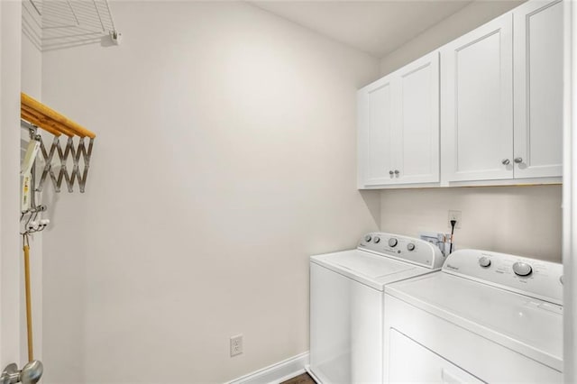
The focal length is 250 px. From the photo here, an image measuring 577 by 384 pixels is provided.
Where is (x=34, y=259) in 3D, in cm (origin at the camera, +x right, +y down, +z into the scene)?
(-113, 30, 111)

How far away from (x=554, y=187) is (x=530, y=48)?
72 centimetres

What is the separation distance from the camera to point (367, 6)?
167cm

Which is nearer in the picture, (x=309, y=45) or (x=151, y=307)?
(x=151, y=307)

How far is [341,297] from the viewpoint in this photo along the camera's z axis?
1.55 meters

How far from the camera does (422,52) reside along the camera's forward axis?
6.38ft

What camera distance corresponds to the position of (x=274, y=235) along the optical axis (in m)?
1.74

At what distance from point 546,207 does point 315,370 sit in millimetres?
1740

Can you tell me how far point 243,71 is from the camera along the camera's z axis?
5.33 feet

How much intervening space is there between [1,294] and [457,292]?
1.60m

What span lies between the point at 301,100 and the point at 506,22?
1.17 meters

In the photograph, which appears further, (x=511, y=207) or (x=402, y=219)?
(x=402, y=219)

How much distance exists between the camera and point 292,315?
5.94 ft

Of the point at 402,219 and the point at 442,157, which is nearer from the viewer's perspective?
the point at 442,157

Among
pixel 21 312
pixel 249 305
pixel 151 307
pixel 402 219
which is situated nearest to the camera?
pixel 21 312

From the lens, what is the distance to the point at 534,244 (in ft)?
4.53

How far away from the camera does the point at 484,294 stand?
1.21m

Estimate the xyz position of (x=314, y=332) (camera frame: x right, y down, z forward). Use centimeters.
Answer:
(19, 102, 182)

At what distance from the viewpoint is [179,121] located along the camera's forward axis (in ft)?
4.71

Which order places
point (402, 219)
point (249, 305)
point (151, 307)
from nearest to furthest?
point (151, 307) → point (249, 305) → point (402, 219)

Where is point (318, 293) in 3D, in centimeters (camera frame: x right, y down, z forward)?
(21, 72, 177)

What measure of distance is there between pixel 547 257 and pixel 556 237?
0.12 m

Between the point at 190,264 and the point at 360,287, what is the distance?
0.99 m
